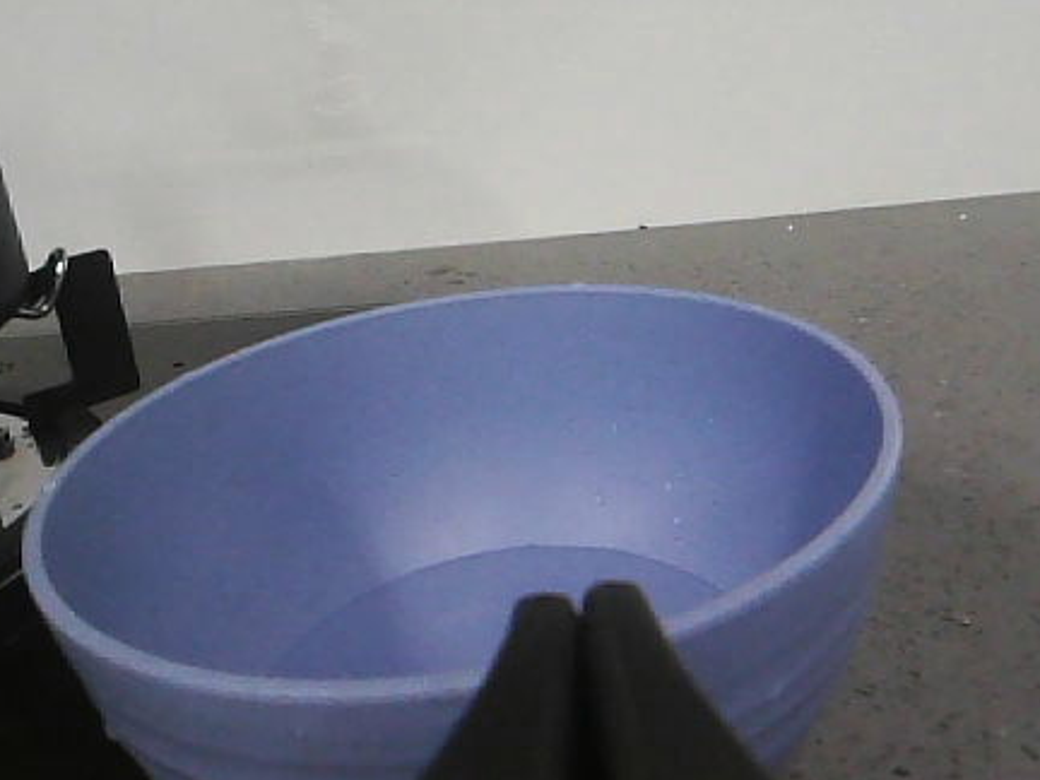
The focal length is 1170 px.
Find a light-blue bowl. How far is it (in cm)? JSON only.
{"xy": [470, 552], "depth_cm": 28.1}
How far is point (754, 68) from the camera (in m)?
0.57
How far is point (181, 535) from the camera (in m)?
0.24
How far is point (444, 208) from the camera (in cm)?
58.9
